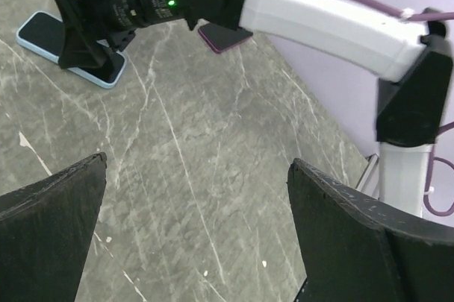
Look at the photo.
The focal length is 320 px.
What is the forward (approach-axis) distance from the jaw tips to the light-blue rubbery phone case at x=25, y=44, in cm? Roughly 29.0 centimeters.
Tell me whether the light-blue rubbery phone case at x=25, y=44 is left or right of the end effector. Left.
